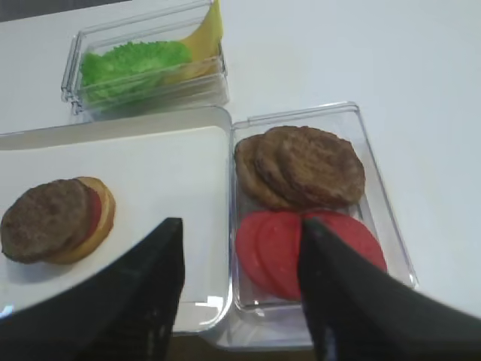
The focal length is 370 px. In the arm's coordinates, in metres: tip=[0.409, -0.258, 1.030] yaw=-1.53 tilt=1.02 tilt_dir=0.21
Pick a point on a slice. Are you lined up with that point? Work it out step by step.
Slice: pixel (279, 235)
Spot straight below the gripper: (309, 354)
Offset right in the image: about -0.013 m
Offset up in the image: about 0.085 m
Image right, in the arm's axes = (cos(yaw), sin(yaw)) = (cos(-1.53), sin(-1.53)) = (0.041, -0.999)
Image up, in the arm's axes = (-sin(yaw), cos(yaw)) = (0.999, 0.041)
Move = offset right * image right + offset up * image up = -0.013 * (0.041, -0.999) + 0.085 * (0.999, 0.041) = (0.084, 0.016) m
Goal = tip + move = (0.409, -0.258) + (0.084, 0.016) = (0.493, -0.242) m
Distance to move = sqrt(0.084^2 + 0.016^2) = 0.086 m
Lined up (within 0.02 m)? 0.086 >= 0.02, so no
